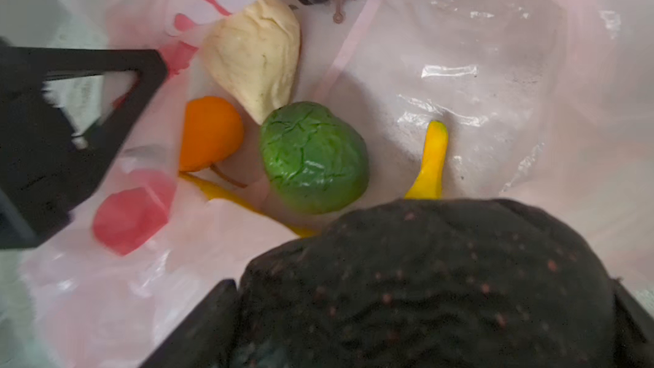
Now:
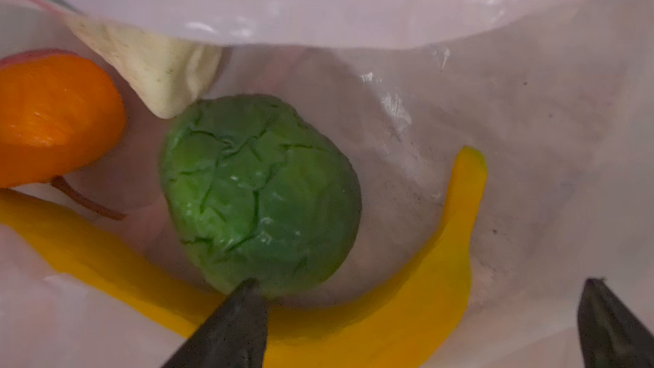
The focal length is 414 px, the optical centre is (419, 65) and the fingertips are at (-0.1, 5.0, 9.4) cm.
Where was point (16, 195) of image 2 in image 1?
[195, 177]
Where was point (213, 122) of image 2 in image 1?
[281, 116]
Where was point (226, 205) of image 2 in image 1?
[287, 156]
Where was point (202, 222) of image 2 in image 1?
[277, 166]
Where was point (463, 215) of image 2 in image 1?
[432, 163]
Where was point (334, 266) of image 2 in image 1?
[353, 198]
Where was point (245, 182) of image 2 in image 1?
[296, 143]
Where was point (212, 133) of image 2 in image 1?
[281, 121]
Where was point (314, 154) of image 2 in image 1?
[334, 128]
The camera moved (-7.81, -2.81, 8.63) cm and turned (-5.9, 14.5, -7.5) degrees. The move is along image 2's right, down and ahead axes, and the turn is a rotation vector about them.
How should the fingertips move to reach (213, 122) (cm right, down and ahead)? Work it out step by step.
Same point in image 1: (281, 116)
Lens distortion: small
Corrected for the turn = (281, 116) rotated by (5.9, -14.5, 7.5) degrees = (149, 49)
Parallax in y = 49 − 122 = -73 px
Pixels from centre = 49 − 65 = -16 px
Depth = (focal length × move down − pixels from centre × move ahead) ÷ parallax = (414 × (-2.81) − (-16) × 8.63) ÷ (-73) = (-1163.34 − (-138.08)) ÷ (-73) = -1025.26 ÷ (-73) = 14.0 cm
Right of the camera = (x − centre x) × depth ÷ focal length = (213 − 419) × 14.0 ÷ 414 = -7.0 cm
Down from the camera = (y − centre y) × depth ÷ focal length = (122 − 65) × 14.0 ÷ 414 = 1.9 cm
Offset = (right, down, depth) − fingertips = (-7.0, 1.9, 14.0) − (-0.1, 5.0, 9.4) = (-6.9, -3.1, 4.6) cm
Would closing now pinch that exact spot? no
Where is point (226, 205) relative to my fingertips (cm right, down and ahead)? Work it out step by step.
Same point in image 1: (287, 156)
Lens distortion: small
Corrected for the turn = (287, 156) rotated by (5.9, -14.5, 7.5) degrees = (152, 94)
Parallax in y = 94 − 205 = -111 px
Pixels from centre = 94 − 65 = 29 px
Depth = (focal length × move down − pixels from centre × move ahead) ÷ parallax = (414 × (-2.81) − 29 × 8.63) ÷ (-111) = (-1163.34 − 250.27) ÷ (-111) = -1413.61 ÷ (-111) = 12.7 cm
Right of the camera ≈ -5.9 cm
Down from the camera ≈ 4.0 cm
Offset = (right, down, depth) − fingertips = (-5.9, 4.0, 12.7) − (-0.1, 5.0, 9.4) = (-5.8, -1.0, 3.3) cm
Would closing now pinch that exact spot? no
